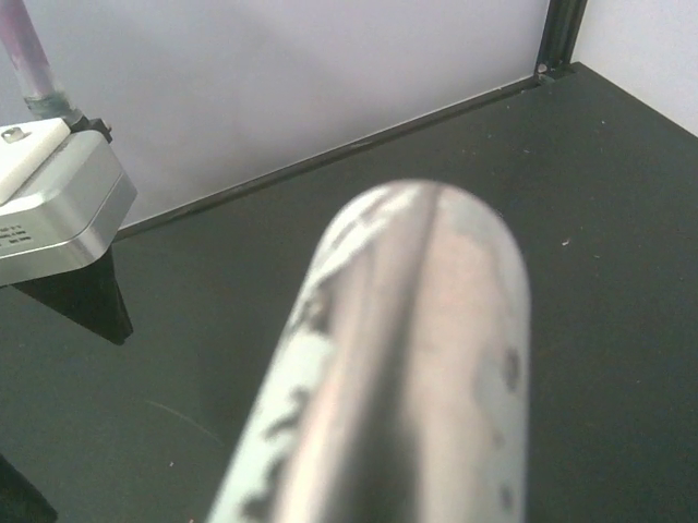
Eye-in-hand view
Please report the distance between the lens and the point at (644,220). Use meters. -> 0.383 meters
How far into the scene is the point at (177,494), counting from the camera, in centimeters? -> 28.7 centimeters
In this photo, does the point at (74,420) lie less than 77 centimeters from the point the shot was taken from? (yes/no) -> yes
